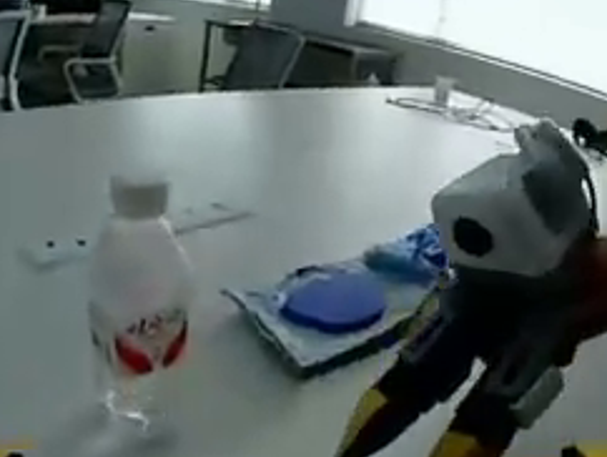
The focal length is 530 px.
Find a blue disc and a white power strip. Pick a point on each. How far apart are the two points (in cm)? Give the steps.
Blue disc: at (342, 302), depth ≈ 49.8 cm
White power strip: at (53, 252), depth ≈ 51.5 cm
Gap across the image ≈ 30.1 cm
Depth gap = 51.5 - 49.8 = 1.7 cm
Distance = √(gap across the image² + depth gap²) = √(30.1² + 1.7²) = 30.1 cm
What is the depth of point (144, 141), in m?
0.886
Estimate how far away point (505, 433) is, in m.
0.218
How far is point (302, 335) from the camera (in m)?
0.454
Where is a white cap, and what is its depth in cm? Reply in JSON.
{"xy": [136, 192], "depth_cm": 26.4}
